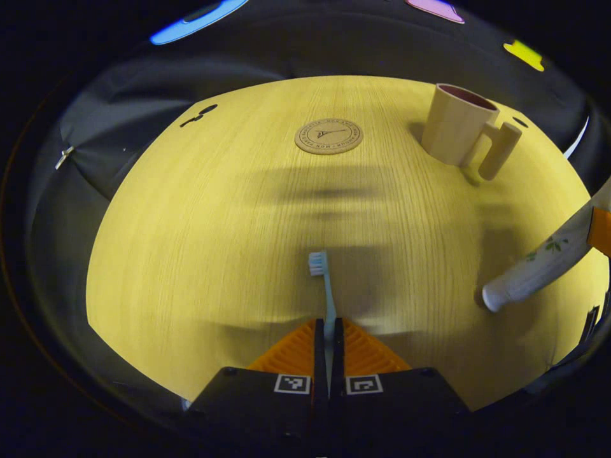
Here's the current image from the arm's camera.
1. How far back from the lens is the point at <323, 100>?
12.7 in
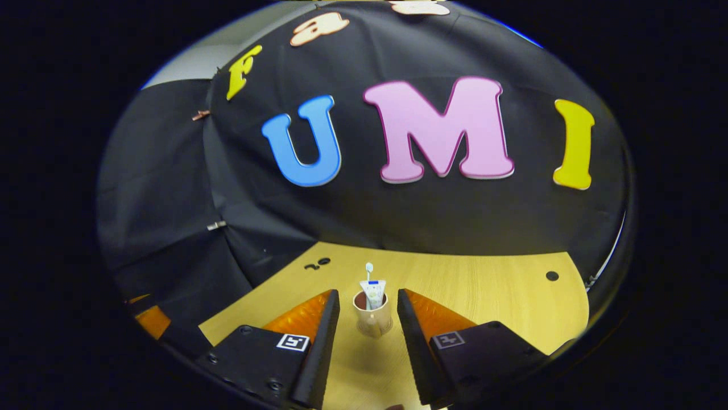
2. How far back from the lens is the point at <501, 241>?
18.5 in
